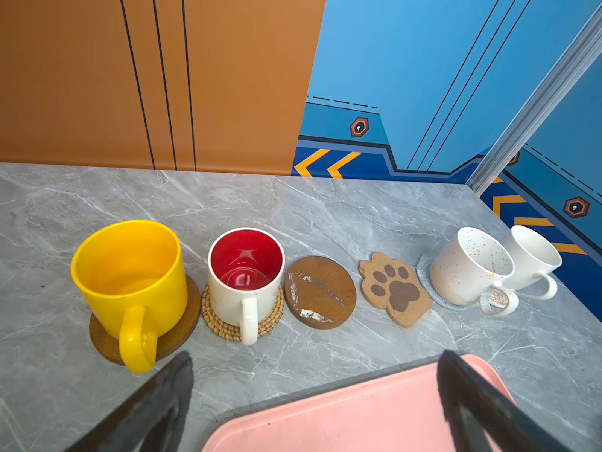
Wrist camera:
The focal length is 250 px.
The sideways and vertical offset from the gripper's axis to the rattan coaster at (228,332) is 0.103 meters to the left and 0.160 meters down.
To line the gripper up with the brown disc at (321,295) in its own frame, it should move 0.011 meters to the right and 0.165 meters down.
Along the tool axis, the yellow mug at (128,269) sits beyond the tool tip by 0.165 meters.
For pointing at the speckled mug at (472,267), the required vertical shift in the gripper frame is down.
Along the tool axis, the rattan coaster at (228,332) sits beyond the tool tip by 0.158 meters.
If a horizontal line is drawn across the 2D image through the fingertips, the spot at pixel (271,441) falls below it.
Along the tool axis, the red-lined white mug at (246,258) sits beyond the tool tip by 0.218 meters.
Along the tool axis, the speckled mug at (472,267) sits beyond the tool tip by 0.234 meters.
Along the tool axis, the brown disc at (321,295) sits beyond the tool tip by 0.220 meters.
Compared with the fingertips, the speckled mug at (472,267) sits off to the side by 0.228 meters to the right.
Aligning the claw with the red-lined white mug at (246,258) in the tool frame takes 0.088 meters to the left and 0.102 meters down.
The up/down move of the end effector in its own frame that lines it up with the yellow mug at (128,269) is 0.078 meters down.
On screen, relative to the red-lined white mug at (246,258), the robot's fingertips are lower.
